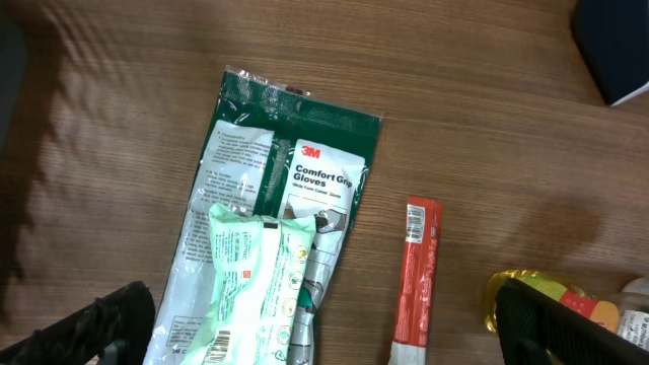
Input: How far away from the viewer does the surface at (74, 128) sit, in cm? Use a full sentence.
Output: In camera coordinates, the surface at (74, 128) has a depth of 26.9 centimeters.
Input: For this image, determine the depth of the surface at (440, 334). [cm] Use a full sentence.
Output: Looking through the camera, the surface at (440, 334) is about 28.5 centimeters away.
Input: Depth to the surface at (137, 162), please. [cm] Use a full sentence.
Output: The z-distance from the camera to the surface at (137, 162) is 27.1 centimeters.
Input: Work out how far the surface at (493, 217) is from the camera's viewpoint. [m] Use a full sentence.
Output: The surface at (493, 217) appears at a camera distance of 0.303 meters.
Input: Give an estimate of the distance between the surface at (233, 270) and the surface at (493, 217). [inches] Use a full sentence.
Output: The real-world distance between the surface at (233, 270) and the surface at (493, 217) is approximately 9.2 inches.
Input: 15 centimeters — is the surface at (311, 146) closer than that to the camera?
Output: No
